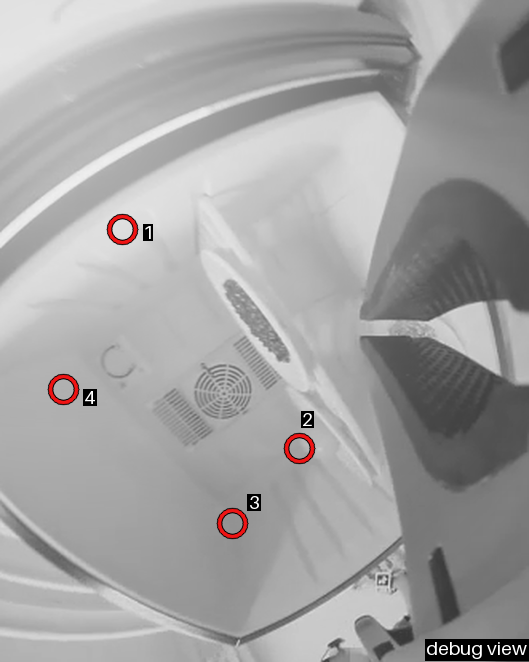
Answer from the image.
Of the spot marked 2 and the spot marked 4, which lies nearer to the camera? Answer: The spot marked 4
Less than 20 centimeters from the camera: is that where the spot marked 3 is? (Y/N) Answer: N
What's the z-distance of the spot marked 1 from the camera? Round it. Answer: 12 centimeters
